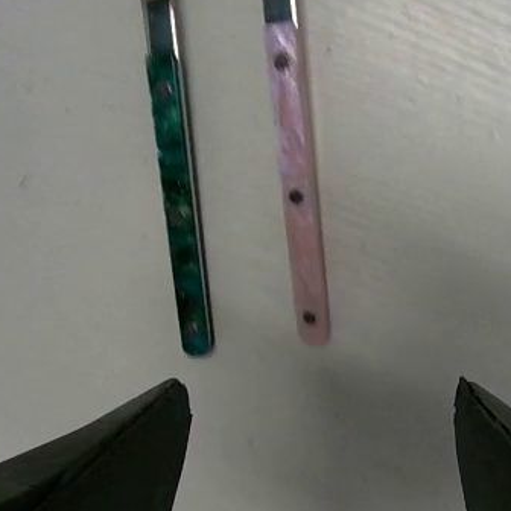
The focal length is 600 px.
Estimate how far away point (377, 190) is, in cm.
21.9
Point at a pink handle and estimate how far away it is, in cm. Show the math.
Pixel: (303, 221)
Opposite edges: (281, 24), (316, 344)
Apparent span = sqrt((316 - 281)^2 + (344 - 24)^2) = 322 px
True span ≈ 11.6 cm
Depth = focal length * true span / apparent span = 600 * 11.6 / 322 = 21.6 cm
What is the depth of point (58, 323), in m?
0.262
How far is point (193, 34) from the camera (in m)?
0.217
